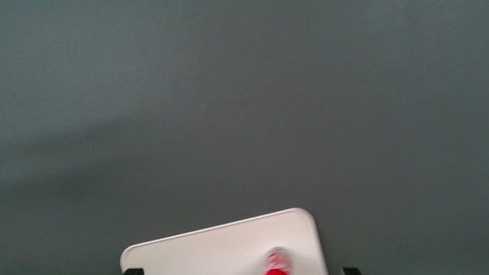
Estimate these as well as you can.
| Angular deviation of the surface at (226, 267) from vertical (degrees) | 89 degrees |
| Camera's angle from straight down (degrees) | 7 degrees |
